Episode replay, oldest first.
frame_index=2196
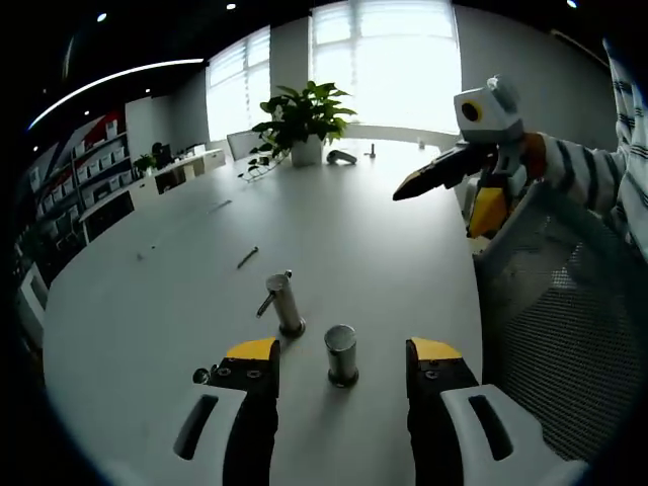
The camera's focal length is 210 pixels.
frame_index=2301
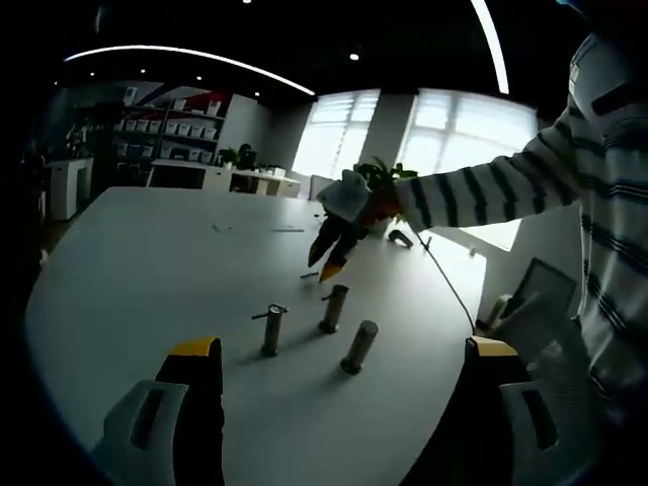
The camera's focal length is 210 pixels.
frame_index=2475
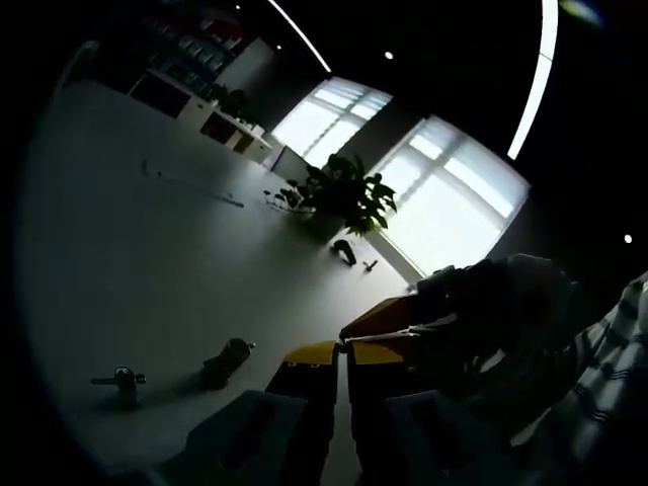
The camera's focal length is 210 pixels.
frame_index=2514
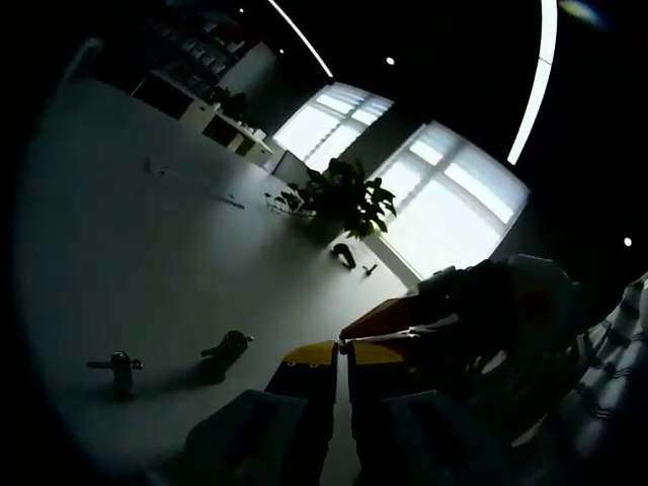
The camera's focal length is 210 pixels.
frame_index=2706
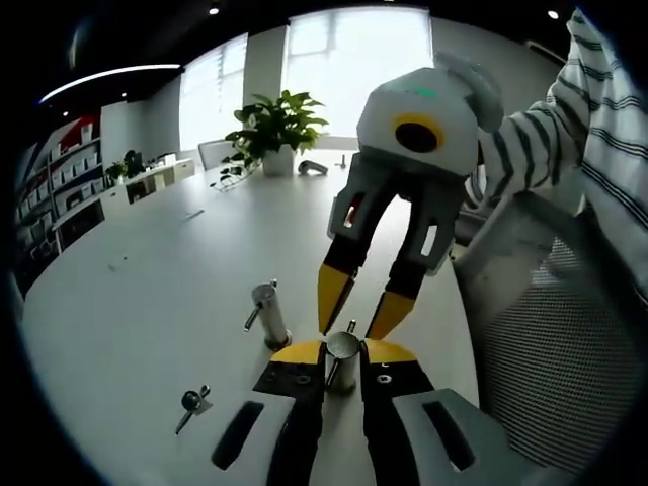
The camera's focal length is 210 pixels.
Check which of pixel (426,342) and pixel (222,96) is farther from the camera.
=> I'd go with pixel (222,96).
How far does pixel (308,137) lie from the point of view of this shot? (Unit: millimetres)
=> Estimated at 768 millimetres.
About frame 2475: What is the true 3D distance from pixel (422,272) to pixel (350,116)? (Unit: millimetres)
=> 2668 millimetres
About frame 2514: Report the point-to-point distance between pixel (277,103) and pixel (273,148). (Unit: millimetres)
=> Roughly 1463 millimetres.
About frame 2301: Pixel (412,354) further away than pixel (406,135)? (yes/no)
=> no
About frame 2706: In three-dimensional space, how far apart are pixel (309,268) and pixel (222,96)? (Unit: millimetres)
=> Around 3603 millimetres, point to point.
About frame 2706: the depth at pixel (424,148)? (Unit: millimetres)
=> Its depth is about 99 millimetres.
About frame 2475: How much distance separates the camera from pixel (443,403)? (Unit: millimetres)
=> Depth: 52 millimetres.
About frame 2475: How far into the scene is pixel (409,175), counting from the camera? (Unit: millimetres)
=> It's 2517 millimetres away.
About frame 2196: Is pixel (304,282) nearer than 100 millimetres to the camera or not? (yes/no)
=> no
